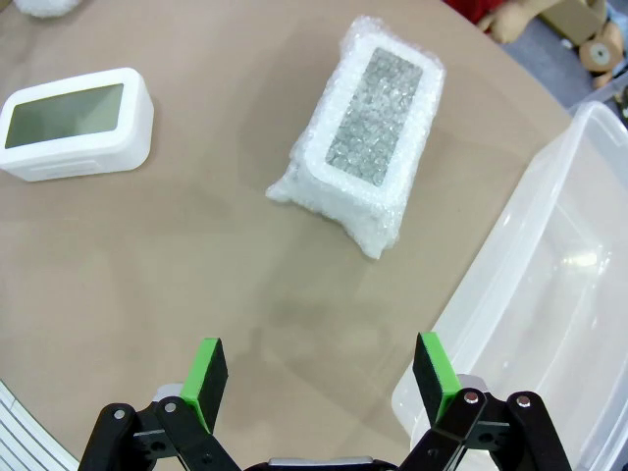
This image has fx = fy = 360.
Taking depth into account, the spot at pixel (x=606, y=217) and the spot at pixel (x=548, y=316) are 132 mm apart.
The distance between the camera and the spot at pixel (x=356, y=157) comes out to 226 mm.
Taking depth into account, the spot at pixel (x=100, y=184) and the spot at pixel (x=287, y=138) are 158 mm apart.
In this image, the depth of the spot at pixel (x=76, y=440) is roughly 217 mm.
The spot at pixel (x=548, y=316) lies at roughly 292 mm from the camera.
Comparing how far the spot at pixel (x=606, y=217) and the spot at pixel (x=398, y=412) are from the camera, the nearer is the spot at pixel (x=398, y=412).
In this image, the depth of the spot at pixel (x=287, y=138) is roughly 278 mm.
